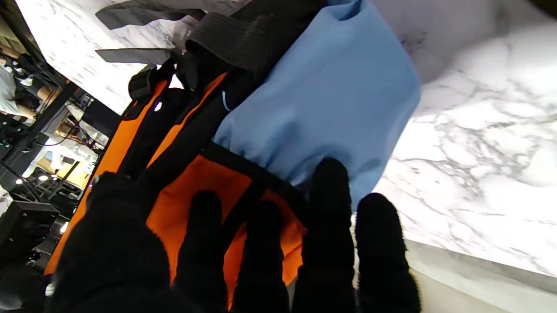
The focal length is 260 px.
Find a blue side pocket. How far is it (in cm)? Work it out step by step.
Pixel: (325, 96)
Edge pixels: (280, 178), (393, 32)
Size in pixels = sqrt((393 - 280)**2 + (178 - 32)**2) = 185 px
Actual size ~ 9.1 cm
Distance from the camera = focal length * actual size / size in pixels = 260 * 9.1 / 185 = 12.8 cm
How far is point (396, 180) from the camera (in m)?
0.307
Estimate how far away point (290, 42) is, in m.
0.137
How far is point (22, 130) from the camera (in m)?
0.965
